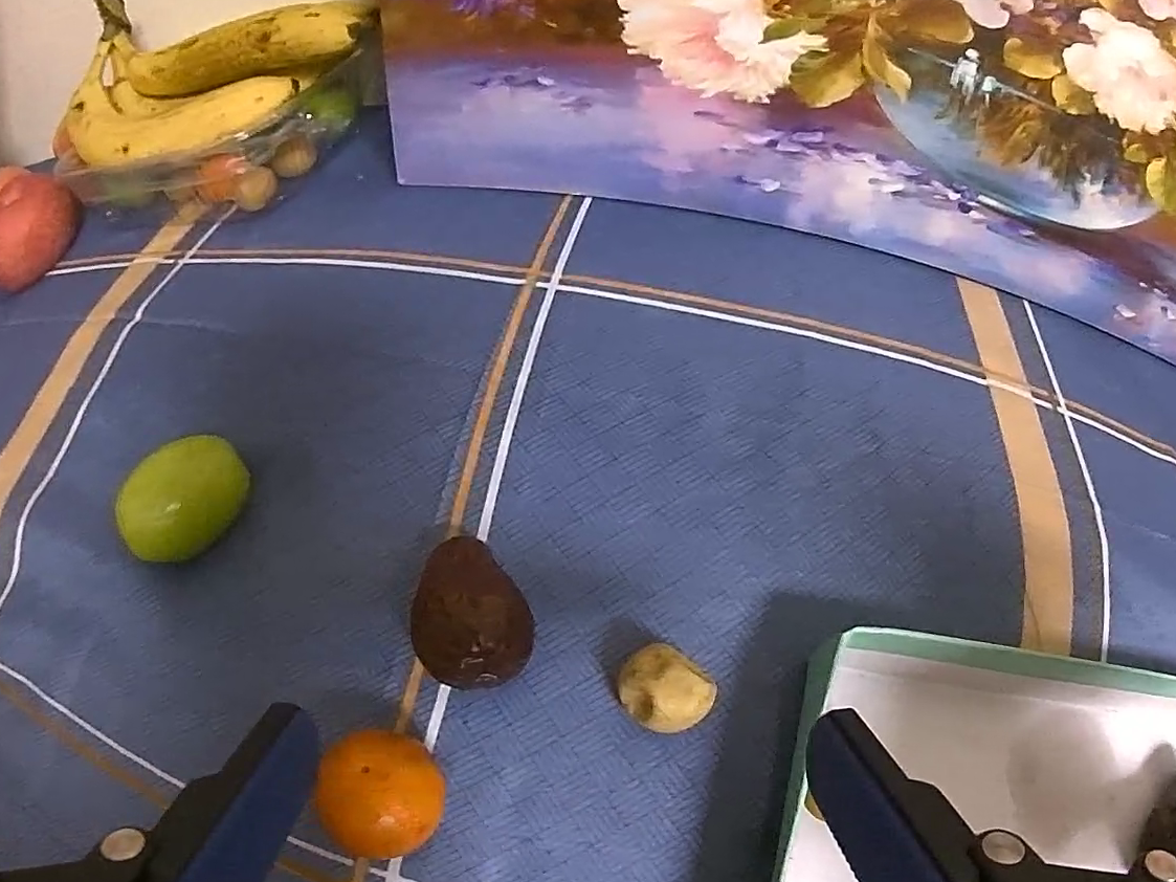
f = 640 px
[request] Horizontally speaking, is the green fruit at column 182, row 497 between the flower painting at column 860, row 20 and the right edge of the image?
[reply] no
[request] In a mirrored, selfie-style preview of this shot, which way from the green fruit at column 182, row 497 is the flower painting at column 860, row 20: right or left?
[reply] left
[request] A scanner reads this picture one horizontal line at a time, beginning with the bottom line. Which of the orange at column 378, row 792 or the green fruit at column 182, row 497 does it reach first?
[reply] the orange
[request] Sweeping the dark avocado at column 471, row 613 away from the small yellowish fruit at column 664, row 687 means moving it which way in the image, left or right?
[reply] left
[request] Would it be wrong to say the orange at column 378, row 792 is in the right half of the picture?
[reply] yes
